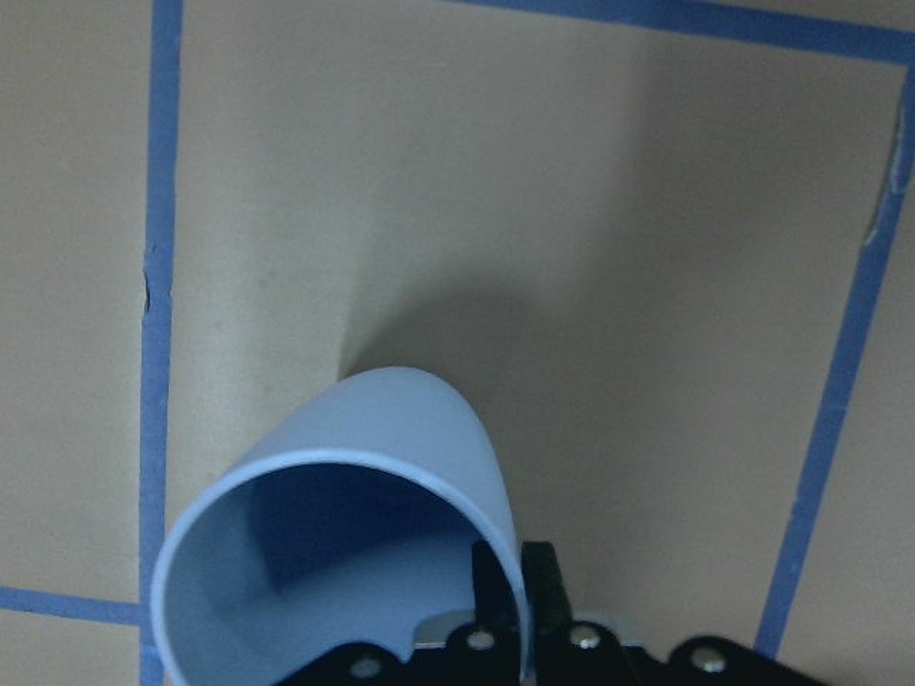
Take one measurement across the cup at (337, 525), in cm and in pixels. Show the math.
True span ~ 7.9 cm
Edge pixels: (168, 535), (511, 516)
Span in pixels = sqrt((511 - 168)**2 + (535 - 516)**2) = 344 px
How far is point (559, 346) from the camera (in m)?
0.247
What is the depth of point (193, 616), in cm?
16.1
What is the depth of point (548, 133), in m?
0.227
